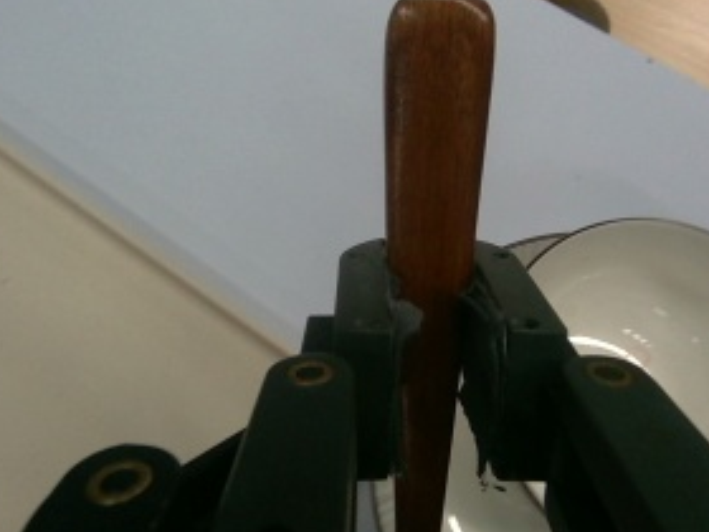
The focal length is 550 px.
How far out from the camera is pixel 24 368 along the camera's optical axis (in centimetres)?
24.7

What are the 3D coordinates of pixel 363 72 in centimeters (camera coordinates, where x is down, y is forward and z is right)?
(-10.4, 29.3, 0.5)

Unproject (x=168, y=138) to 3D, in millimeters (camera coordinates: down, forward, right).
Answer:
(-65, 283, -94)

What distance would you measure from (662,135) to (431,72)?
25.4cm

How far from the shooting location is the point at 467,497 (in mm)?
223

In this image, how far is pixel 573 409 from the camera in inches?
2.68

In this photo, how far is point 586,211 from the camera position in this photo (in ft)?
0.88

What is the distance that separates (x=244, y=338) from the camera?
0.25 metres

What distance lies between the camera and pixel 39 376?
0.806 ft

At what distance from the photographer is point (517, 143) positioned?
0.917 feet

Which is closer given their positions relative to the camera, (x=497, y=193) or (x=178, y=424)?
(x=178, y=424)

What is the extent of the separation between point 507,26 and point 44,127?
253mm

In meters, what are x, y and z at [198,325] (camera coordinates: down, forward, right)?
(0.027, 0.250, -0.069)

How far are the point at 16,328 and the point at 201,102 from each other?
139mm

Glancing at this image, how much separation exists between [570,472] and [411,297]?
1.42 inches

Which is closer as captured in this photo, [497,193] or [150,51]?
[497,193]

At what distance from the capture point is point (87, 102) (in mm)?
290

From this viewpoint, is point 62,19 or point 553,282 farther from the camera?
point 62,19

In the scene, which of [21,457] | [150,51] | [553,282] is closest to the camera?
[553,282]

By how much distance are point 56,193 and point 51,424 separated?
10.7cm

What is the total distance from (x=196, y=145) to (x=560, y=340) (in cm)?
24.4

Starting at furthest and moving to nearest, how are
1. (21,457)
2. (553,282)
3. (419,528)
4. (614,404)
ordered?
(21,457) → (553,282) → (419,528) → (614,404)

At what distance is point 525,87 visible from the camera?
0.948 ft
